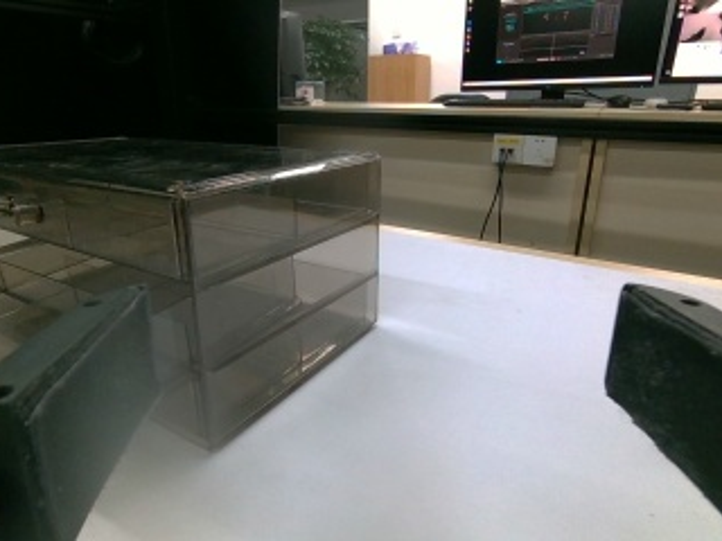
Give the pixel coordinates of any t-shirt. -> T-shirt not visible.
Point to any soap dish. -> Not in the image.
